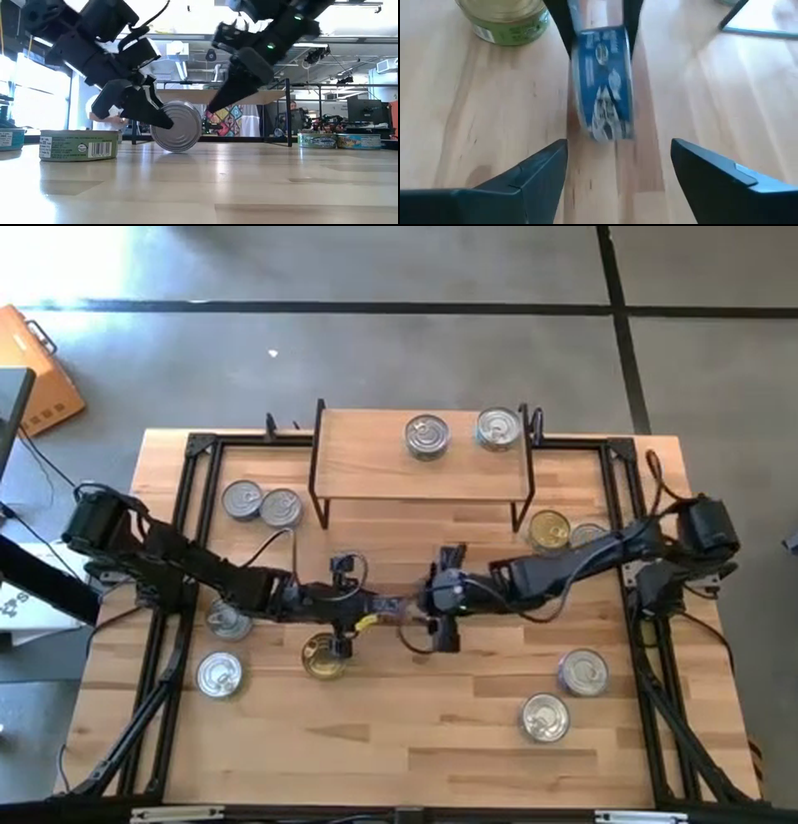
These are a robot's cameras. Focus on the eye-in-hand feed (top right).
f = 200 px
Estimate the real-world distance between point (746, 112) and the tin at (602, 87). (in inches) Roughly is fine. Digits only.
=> 8
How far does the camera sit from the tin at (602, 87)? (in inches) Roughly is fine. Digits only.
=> 5
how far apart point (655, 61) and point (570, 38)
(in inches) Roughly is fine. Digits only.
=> 5
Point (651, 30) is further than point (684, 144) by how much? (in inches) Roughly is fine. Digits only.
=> 6
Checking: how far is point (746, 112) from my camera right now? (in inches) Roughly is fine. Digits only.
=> 9
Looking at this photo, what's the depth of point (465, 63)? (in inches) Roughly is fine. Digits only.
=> 7
